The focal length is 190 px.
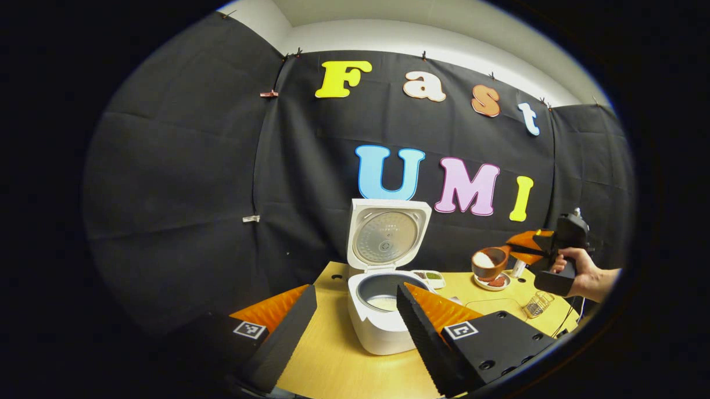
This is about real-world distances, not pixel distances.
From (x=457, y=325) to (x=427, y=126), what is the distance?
0.927 meters

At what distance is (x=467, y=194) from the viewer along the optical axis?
2.645 ft

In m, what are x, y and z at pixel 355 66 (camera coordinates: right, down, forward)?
(0.003, -0.832, 0.773)

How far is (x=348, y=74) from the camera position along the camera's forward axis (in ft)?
2.570

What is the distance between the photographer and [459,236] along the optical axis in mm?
829

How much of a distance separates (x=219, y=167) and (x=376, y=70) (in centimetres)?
94.3

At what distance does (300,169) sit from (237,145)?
33.8cm

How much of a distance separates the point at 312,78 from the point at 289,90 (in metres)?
0.151

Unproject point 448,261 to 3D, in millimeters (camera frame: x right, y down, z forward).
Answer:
(499, 369, 846)

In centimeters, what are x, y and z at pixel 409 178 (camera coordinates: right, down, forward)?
(25.8, -11.2, 84.0)

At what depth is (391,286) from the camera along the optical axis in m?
0.518

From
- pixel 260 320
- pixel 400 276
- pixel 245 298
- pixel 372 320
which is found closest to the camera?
pixel 260 320

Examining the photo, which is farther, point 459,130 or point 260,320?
point 459,130

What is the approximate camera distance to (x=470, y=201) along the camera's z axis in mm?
808

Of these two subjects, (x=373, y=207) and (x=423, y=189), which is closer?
(x=373, y=207)

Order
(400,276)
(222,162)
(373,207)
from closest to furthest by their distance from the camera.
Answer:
(373,207), (400,276), (222,162)

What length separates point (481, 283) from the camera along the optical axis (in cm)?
59.6

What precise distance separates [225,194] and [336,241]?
590 millimetres

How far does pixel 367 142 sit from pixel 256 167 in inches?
21.99

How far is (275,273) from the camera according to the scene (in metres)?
0.892

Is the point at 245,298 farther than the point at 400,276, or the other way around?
the point at 245,298

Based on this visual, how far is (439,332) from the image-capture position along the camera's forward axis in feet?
0.212

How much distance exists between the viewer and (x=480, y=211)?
80.4cm
